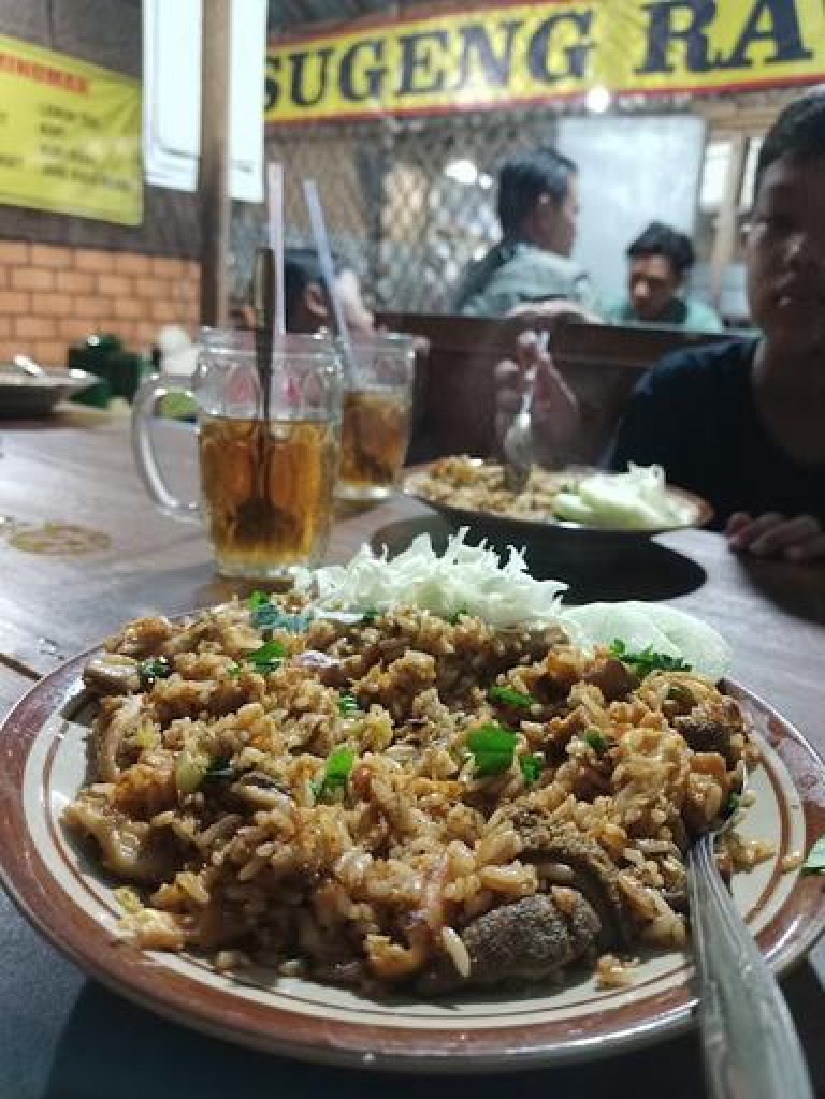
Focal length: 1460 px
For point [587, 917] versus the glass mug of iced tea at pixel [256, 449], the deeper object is the glass mug of iced tea at pixel [256, 449].
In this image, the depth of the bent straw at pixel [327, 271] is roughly 101 centimeters.
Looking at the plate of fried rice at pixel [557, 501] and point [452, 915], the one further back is the plate of fried rice at pixel [557, 501].
